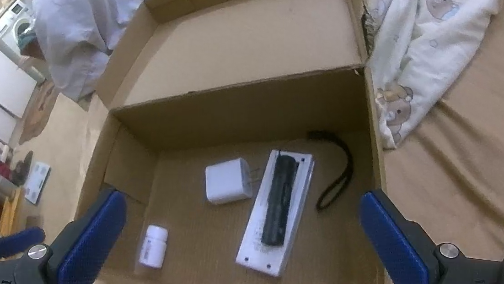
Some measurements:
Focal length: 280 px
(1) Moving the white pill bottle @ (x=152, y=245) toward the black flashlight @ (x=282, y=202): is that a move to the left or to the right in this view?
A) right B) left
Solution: A
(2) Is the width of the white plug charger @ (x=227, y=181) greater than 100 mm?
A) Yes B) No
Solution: B
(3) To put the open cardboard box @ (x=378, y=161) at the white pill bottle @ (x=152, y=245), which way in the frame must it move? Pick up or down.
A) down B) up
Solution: A
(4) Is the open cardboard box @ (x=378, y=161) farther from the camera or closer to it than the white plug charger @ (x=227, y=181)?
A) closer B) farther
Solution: A
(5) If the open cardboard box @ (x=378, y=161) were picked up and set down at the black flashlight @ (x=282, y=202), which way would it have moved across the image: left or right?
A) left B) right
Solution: A
